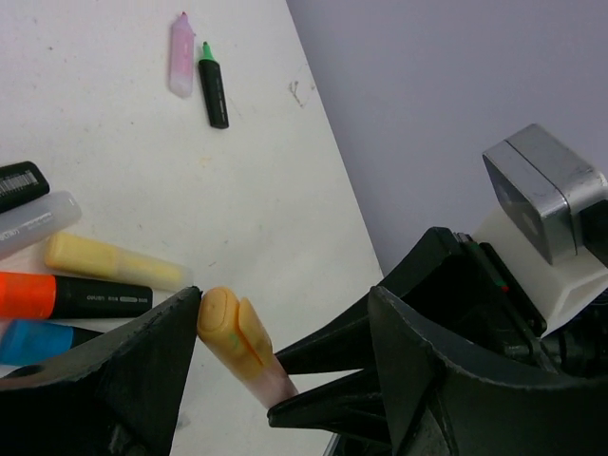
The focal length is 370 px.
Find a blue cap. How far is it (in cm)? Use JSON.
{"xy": [30, 341], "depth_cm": 21.2}
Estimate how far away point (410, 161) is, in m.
0.69
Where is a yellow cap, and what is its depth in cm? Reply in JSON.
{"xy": [229, 325], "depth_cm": 13.6}
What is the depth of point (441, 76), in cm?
62.1
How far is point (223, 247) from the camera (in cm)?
38.5
